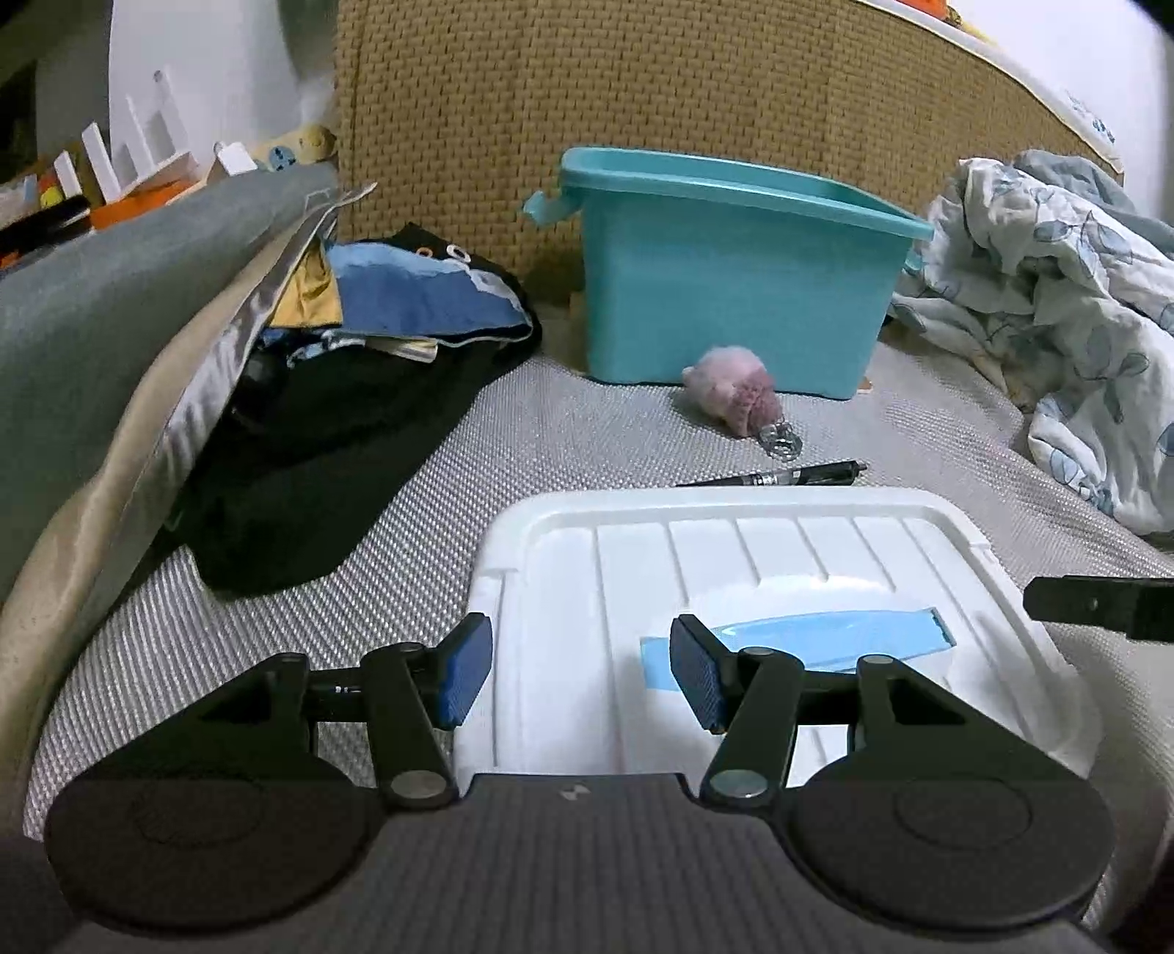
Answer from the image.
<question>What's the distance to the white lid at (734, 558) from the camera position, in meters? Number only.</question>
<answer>0.231</answer>
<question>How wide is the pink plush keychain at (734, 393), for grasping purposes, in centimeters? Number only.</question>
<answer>5.8</answer>
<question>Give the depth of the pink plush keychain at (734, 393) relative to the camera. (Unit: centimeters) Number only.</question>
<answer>31.7</answer>
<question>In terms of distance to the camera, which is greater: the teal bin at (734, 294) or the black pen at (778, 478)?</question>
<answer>teal bin</answer>
